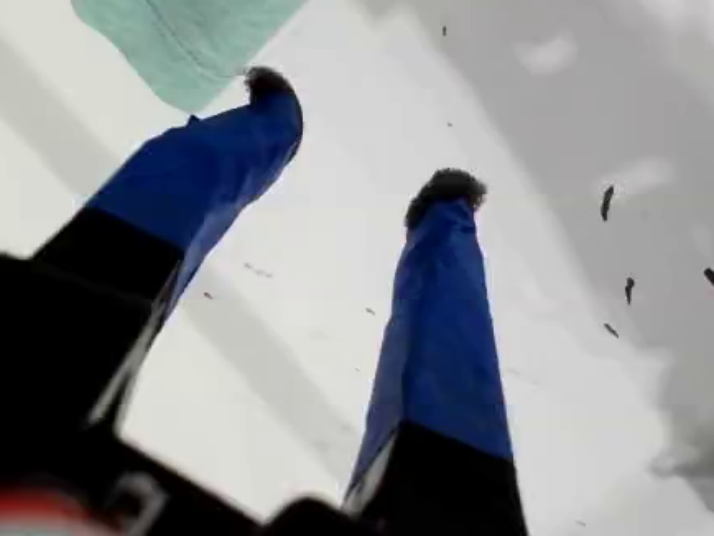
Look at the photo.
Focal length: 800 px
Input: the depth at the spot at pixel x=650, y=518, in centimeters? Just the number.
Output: 29.6
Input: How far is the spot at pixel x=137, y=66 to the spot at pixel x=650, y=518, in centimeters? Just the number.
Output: 24.1
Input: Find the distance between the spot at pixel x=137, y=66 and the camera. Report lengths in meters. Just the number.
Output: 0.265
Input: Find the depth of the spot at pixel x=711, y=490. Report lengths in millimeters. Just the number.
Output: 276
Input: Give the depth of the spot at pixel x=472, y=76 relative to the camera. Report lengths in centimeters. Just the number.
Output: 21.7
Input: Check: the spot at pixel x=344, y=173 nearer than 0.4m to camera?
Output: Yes.
